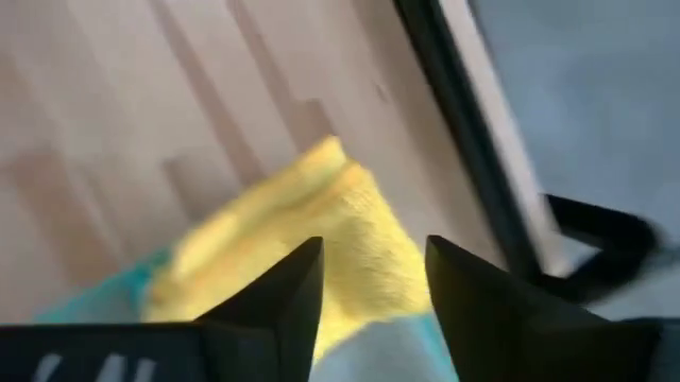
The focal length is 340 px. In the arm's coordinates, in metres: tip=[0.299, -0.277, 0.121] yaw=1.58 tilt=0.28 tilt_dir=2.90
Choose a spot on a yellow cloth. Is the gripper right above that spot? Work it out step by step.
Yellow cloth: pixel (320, 200)
Where the gripper would land: (355, 217)
Offset right in the image ≈ -0.019 m
Offset up in the image ≈ 0.009 m
Image right, in the arm's axes = (cos(yaw), sin(yaw)) = (cos(1.58), sin(1.58)) = (-0.009, 1.000)
Image up, in the arm's axes = (-sin(yaw), cos(yaw)) = (-1.000, -0.009)
Move = offset right × image right + offset up × image up = -0.019 × (-0.009, 1.000) + 0.009 × (-1.000, -0.009) = (-0.009, -0.019) m
Target = tip + move = (0.299, -0.277) + (-0.009, -0.019) = (0.290, -0.296) m
Distance to move = √((-0.009)² + (-0.019)²) = 0.021 m
Lined up (within 0.02 m)? 0.021 ≥ 0.02, so no
